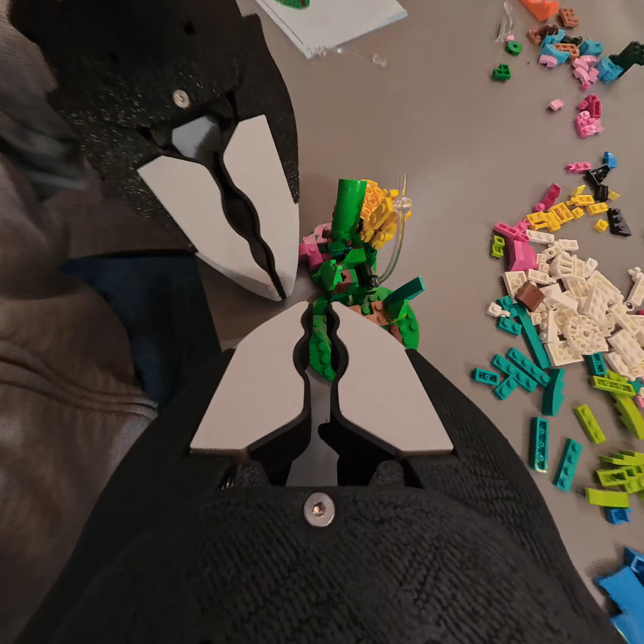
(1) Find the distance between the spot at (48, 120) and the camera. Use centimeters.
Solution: 16.4 cm
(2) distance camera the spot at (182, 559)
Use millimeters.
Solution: 44 mm
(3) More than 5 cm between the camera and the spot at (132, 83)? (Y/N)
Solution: Y
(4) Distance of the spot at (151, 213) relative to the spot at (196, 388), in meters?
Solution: 0.092 m
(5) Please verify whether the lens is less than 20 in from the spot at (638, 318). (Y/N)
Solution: Y
